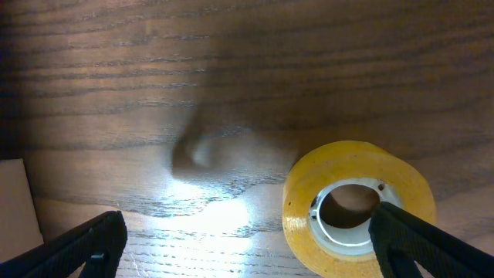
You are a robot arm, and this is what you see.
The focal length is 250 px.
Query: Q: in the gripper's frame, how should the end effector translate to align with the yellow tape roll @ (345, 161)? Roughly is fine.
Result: right 0.04 metres / up 0.03 metres
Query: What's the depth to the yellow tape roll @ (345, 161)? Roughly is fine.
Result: 0.09 metres
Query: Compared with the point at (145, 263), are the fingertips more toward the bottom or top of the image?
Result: top
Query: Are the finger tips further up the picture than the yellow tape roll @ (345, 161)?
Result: no
